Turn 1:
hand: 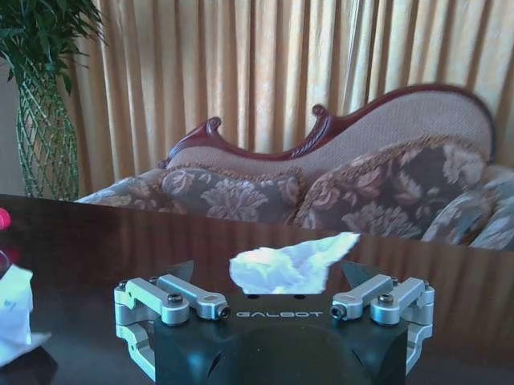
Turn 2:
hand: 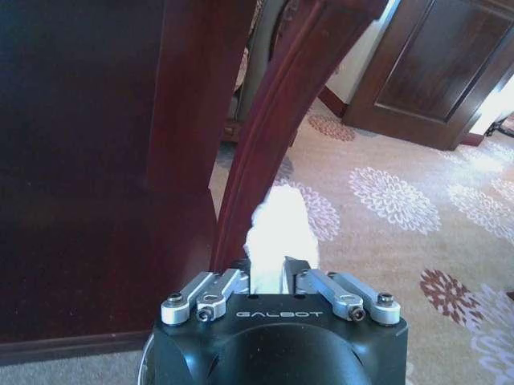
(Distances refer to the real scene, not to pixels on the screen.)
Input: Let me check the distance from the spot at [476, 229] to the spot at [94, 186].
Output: 1.53 m
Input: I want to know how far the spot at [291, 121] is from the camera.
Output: 0.43 m
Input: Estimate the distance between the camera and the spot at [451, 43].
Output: 1.65 m
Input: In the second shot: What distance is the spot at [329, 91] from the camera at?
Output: 2.08 m
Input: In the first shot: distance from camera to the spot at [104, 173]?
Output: 2.59 m
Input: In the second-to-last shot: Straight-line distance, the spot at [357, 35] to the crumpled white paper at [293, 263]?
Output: 1.95 m
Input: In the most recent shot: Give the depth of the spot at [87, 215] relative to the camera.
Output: 0.75 m
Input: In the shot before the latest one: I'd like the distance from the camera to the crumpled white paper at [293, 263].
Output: 0.34 m
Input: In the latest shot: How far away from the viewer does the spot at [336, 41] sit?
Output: 0.34 m
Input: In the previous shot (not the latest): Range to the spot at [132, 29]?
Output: 2.20 m
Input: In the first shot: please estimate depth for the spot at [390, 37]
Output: 1.88 m
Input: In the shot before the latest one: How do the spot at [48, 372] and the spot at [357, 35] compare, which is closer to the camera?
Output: The spot at [48, 372]
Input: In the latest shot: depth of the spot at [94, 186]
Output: 0.82 m
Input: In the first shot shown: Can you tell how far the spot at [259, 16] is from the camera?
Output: 1.99 m
